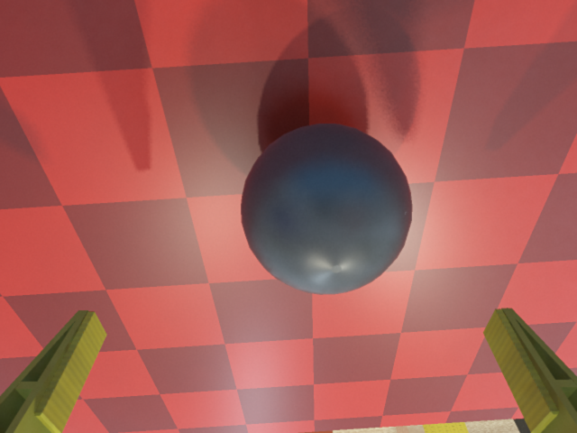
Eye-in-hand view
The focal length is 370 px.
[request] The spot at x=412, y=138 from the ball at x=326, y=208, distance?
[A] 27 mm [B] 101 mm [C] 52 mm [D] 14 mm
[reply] C
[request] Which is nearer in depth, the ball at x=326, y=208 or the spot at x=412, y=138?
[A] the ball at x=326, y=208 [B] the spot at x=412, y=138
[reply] A
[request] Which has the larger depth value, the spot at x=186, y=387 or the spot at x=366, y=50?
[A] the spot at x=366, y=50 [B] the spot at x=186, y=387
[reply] B
